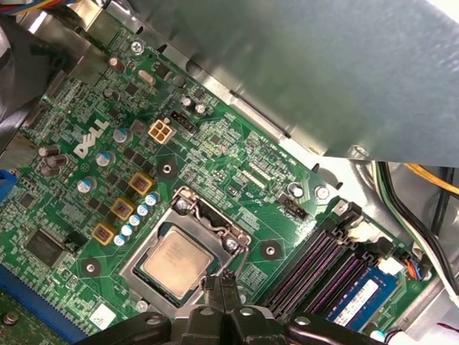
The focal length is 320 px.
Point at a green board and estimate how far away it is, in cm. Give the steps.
Pixel: (227, 160)
Endpoints: (65, 315), (224, 104)
Span in pixels = √((224 - 65)² + (315 - 104)²) = 264 px
Real span ≈ 15.8 cm
Distance from the camera = focal length × real span / span in pixels = 320 × 15.8 / 264 = 19.2 cm
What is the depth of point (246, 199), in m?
0.183
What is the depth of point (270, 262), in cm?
18.3
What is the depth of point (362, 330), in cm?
17.5
